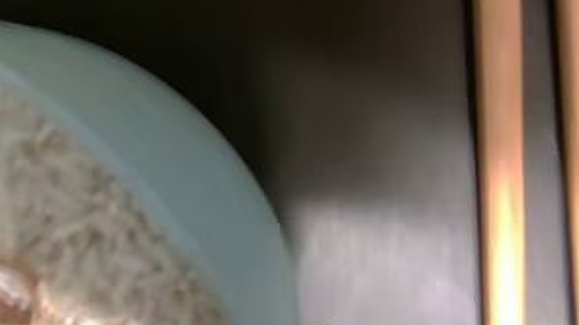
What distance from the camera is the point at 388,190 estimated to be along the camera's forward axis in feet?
0.396

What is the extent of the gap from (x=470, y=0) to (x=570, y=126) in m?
0.028

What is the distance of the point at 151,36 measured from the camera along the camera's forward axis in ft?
0.368

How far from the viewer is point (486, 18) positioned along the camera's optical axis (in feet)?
0.348

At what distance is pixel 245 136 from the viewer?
0.387 ft

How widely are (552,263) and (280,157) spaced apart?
0.185 ft

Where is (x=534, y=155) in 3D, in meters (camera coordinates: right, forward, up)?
(0.045, 0.116, 0.001)

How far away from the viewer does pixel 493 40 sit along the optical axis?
107 mm

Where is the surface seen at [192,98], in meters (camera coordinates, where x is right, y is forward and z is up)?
(-0.018, 0.116, 0.012)

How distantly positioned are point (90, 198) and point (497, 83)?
0.245 feet

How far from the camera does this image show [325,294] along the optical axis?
5.05 inches

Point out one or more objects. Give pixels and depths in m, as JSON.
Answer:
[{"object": "whitish rice-like food scraps", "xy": [77, 275], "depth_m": 0.119}, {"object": "chopsticks", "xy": [501, 139], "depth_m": 0.113}]

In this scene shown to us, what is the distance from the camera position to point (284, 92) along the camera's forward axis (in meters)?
0.115

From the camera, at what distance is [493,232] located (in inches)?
4.69
